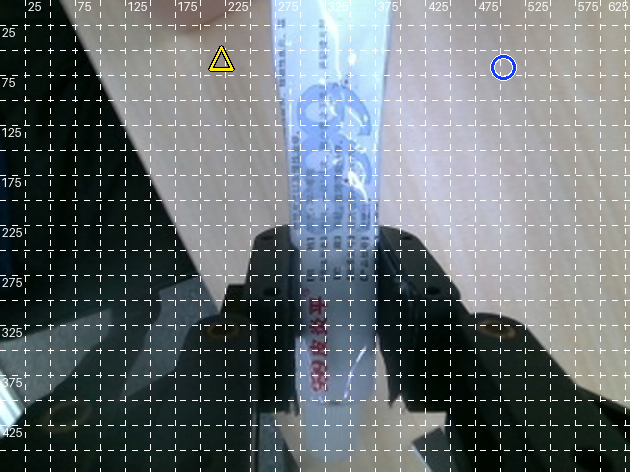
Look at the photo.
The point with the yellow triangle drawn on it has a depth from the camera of 23.2 centimetres.
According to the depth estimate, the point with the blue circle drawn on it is 23.1 centimetres from the camera.
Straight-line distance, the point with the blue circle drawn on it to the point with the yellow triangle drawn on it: 15.1 centimetres.
